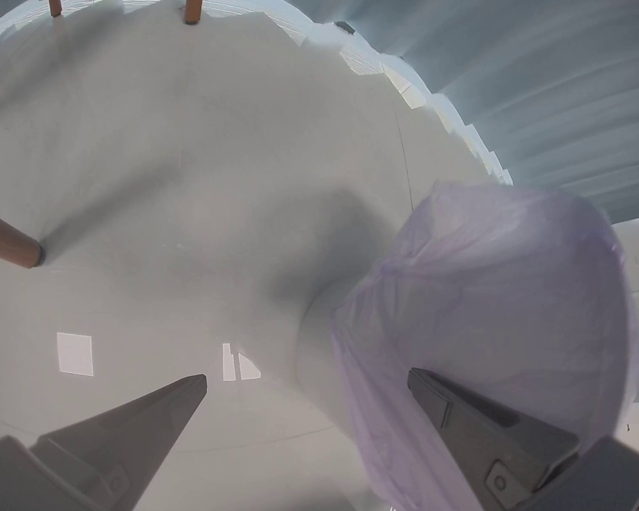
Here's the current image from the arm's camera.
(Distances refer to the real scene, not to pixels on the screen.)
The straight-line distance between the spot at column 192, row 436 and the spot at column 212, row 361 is 87 mm.
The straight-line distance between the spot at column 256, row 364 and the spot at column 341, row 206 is 228 mm.
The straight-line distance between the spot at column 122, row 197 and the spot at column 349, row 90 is 434 mm.
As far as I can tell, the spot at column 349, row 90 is 381 mm from the camera.
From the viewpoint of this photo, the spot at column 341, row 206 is 304 mm away.
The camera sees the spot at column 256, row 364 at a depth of 205 mm.
